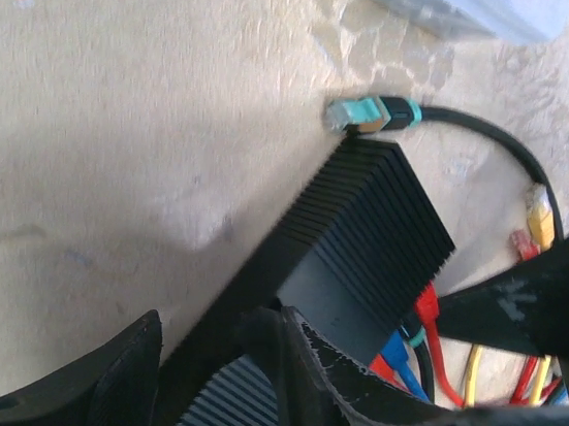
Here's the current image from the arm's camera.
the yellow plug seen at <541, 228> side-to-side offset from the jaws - 19.9 cm right
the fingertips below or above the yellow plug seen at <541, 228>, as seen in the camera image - below
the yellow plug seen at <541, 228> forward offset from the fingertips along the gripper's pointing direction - 11.4 cm
